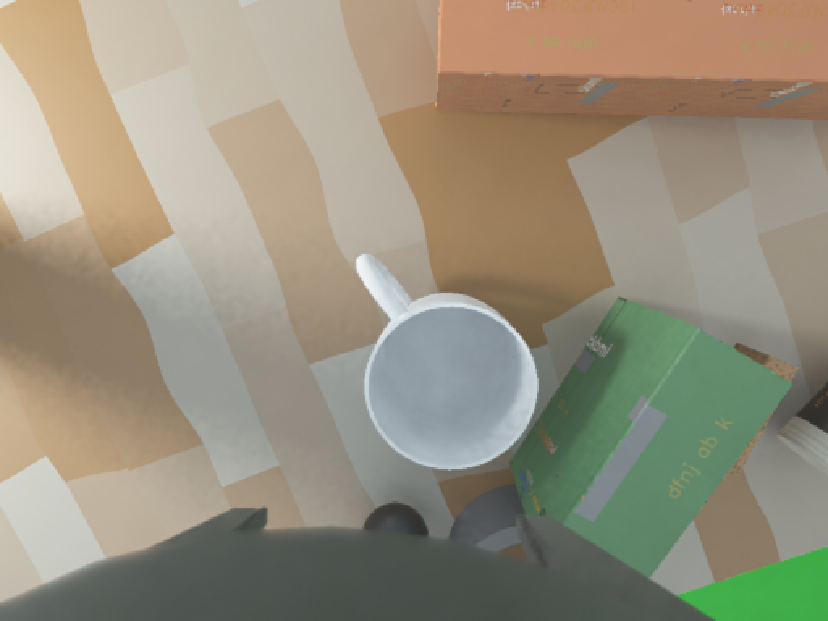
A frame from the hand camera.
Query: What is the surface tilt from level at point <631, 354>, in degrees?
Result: 90
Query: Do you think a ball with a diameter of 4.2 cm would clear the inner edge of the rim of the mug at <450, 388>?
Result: yes
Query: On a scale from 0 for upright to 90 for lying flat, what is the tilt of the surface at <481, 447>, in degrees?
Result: 1
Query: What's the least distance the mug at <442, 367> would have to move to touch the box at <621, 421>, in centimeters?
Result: 2.9
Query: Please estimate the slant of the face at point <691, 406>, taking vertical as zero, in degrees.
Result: 90
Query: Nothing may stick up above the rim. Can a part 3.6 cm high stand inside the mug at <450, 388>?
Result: yes
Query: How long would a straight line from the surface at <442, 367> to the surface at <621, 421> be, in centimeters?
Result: 11.6
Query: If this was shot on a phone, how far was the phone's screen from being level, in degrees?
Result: 9
